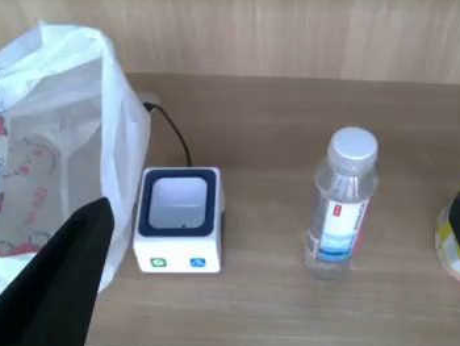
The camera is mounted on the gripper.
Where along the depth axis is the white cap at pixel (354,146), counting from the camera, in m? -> Roughly 0.347 m from the viewpoint.
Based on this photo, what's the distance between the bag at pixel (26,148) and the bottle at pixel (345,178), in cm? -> approx 38.7 cm
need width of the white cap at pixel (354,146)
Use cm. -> 3.8 cm or so.
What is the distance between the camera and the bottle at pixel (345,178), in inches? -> The bottle at pixel (345,178) sits about 14.2 in away.
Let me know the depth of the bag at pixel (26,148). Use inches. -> About 20.3 in from the camera.
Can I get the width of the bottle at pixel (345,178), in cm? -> I'd estimate 4.3 cm.
